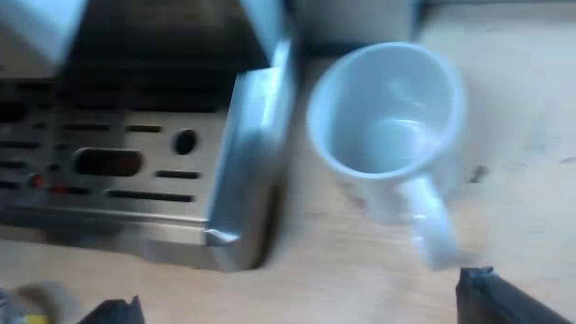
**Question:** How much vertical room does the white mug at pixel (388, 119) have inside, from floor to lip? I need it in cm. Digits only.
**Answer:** 8.2

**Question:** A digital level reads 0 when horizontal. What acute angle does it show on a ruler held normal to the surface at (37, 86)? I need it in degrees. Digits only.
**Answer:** 82

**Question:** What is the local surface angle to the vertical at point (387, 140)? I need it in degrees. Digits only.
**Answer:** 70

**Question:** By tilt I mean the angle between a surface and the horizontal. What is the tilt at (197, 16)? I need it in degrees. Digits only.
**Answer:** 88

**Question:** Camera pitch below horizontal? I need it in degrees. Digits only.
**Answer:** 63

